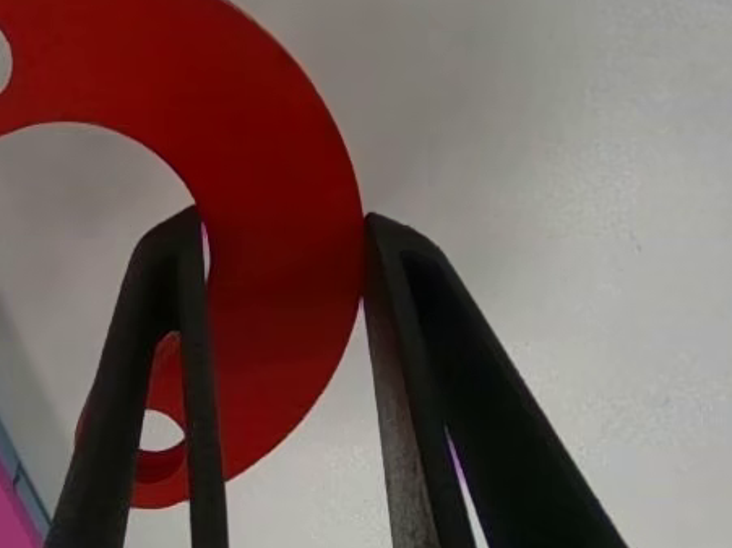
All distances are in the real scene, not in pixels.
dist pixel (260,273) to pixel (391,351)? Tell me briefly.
Looks like 25mm.
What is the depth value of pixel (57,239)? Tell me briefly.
Its depth is about 151mm.
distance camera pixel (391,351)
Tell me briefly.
Pixel (391,351) sits about 107mm away.
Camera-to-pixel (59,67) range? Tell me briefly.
That's 118mm.
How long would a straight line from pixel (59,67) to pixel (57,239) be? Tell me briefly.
Roughly 39mm in a straight line.
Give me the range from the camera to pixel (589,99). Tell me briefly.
The camera is 157mm from pixel (589,99).
